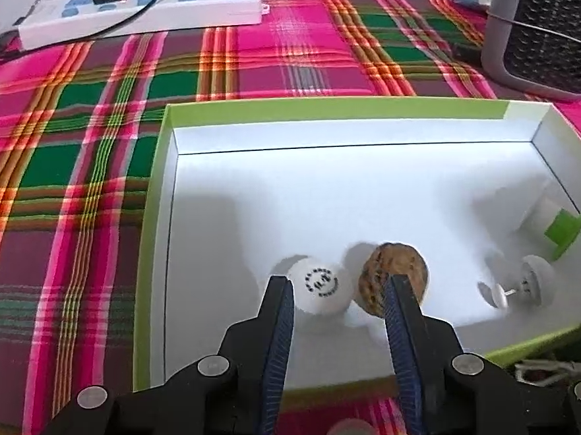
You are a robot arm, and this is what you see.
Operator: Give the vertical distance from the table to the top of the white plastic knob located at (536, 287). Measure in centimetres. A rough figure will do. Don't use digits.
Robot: two centimetres
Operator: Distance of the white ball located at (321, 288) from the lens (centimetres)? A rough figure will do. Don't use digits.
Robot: fifteen centimetres
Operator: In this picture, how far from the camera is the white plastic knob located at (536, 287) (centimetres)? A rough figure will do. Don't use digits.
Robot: sixteen centimetres
